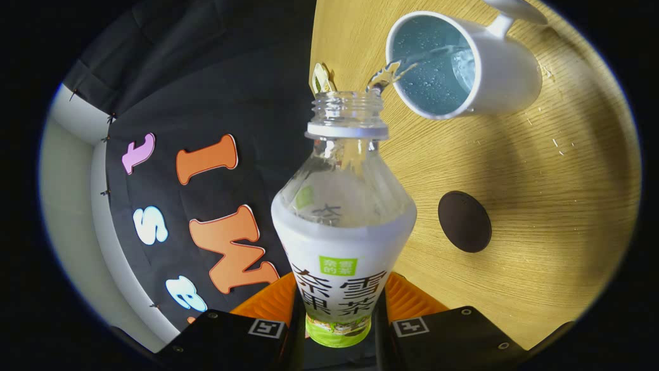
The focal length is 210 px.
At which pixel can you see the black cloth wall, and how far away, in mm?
(214, 73), 829 mm

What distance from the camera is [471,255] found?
0.26m

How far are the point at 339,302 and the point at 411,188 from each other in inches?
13.30

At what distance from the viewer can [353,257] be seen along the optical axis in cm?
6.9

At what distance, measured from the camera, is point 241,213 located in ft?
2.33

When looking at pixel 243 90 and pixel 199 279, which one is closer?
pixel 199 279

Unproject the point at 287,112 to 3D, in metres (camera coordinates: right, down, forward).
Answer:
(-0.175, -0.345, 0.801)

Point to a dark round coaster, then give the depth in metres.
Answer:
(464,221), 0.264 metres

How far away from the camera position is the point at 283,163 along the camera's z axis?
0.76 meters

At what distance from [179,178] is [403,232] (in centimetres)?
94.9

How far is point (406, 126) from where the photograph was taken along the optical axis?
1.076 ft

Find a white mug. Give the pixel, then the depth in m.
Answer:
(486, 67), 0.064 m

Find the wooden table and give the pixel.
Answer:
[563,200]

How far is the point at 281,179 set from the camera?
29.26 inches

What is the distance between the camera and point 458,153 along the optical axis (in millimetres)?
243

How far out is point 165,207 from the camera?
0.70 meters

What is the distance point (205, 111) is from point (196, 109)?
0.229 feet

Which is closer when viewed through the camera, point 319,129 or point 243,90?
point 319,129

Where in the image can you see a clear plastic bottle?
(344, 226)

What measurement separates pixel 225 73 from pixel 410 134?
1.03m

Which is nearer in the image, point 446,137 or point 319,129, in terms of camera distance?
point 319,129

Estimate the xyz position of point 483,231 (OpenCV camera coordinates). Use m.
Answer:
(0.219, 0.076, 0.230)
